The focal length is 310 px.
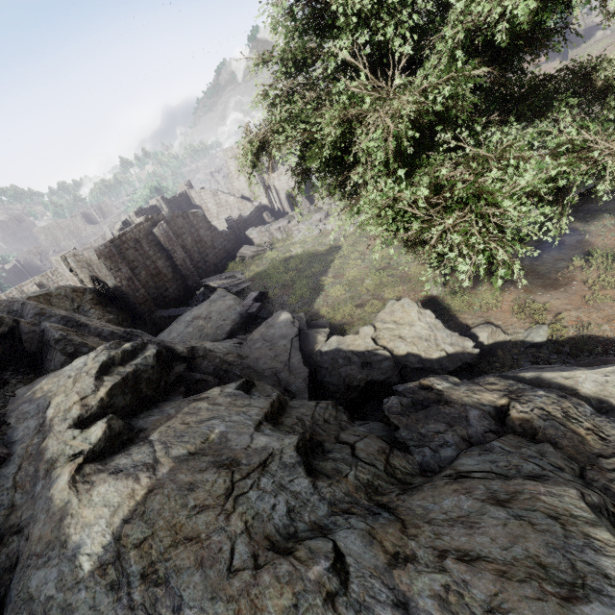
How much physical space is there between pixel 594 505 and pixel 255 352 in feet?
36.6

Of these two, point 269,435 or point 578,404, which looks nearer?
point 269,435

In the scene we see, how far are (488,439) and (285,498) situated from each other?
3180 mm

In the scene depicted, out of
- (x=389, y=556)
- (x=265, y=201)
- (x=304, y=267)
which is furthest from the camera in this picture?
(x=265, y=201)

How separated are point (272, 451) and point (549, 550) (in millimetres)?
2767

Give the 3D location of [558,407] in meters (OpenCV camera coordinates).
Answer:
(3.95, 1.58, 4.83)

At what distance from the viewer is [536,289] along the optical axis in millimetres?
11781

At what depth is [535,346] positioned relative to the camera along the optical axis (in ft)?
32.0

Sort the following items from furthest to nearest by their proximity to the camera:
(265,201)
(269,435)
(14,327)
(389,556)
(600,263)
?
(265,201), (600,263), (14,327), (269,435), (389,556)

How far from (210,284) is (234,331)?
777 cm

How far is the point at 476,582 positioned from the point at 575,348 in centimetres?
969

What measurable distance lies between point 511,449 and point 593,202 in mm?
16940

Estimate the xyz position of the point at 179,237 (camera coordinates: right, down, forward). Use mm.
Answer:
(-11277, -6124, 27031)

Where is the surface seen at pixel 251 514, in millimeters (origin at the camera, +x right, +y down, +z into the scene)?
(-597, 2198, 3264)

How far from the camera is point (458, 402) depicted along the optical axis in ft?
18.2

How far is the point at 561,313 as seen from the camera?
410 inches

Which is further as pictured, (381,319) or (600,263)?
(600,263)

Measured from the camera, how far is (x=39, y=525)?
13.0 feet

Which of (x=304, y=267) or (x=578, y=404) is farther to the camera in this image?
(x=304, y=267)

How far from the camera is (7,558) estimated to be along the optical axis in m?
3.89

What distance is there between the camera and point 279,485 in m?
3.54

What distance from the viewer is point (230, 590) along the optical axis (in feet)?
8.66

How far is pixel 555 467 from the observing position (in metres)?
3.57
